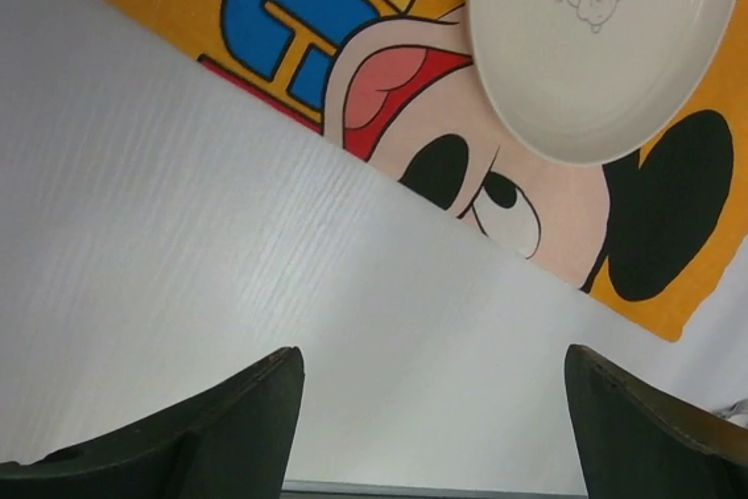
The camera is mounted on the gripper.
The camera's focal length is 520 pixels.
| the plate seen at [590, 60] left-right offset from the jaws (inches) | right: 3.8 |
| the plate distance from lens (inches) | 12.6 |
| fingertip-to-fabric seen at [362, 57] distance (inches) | 7.0 |
